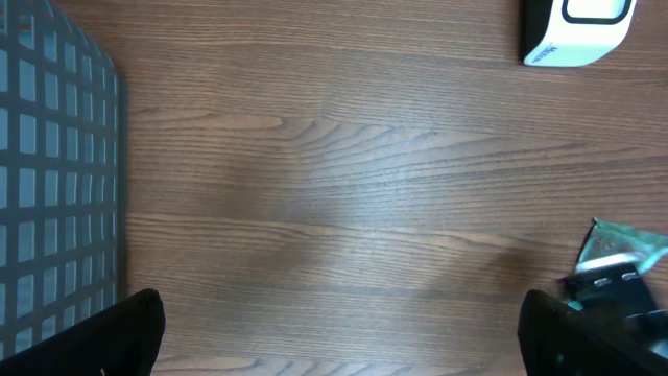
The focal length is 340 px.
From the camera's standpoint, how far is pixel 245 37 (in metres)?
0.40

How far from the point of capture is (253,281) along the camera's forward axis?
0.40m

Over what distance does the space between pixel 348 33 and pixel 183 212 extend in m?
0.29

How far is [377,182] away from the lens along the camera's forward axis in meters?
0.41

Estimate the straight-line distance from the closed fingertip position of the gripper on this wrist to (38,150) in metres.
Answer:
0.26

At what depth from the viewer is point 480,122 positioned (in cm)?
41.1

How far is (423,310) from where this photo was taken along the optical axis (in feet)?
1.33

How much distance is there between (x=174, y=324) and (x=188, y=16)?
36.3 centimetres

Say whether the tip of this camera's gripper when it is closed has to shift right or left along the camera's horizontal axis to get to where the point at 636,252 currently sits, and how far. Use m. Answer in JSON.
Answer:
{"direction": "right", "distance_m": 0.256}

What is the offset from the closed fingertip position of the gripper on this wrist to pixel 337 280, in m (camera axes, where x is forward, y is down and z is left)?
(0.306, 0.074, -0.003)

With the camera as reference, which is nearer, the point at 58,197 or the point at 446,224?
the point at 58,197

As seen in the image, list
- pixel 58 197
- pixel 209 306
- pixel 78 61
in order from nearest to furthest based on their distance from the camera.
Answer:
pixel 58 197, pixel 78 61, pixel 209 306

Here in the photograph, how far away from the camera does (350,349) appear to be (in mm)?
401

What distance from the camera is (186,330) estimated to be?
39.3 centimetres

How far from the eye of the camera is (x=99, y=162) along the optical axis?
0.32 metres

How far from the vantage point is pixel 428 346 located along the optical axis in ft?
1.33

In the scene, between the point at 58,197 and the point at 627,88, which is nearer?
the point at 58,197

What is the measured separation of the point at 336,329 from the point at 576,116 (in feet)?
1.29

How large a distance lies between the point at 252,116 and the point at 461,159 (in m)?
0.26

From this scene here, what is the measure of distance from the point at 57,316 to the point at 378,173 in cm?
32.3

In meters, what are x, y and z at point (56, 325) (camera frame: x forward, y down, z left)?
(0.255, 0.103, 0.212)

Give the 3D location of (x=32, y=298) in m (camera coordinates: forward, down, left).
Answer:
(0.231, 0.075, 0.208)

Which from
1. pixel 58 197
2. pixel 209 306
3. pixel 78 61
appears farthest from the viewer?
pixel 209 306

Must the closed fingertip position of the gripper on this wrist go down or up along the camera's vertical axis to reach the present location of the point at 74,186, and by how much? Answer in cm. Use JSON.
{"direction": "up", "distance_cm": 3.6}

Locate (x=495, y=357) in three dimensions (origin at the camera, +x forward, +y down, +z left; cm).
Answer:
(40.8, 20.4, -19.3)

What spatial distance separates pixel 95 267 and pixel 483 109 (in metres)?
0.45

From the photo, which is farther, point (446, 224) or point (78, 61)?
point (446, 224)
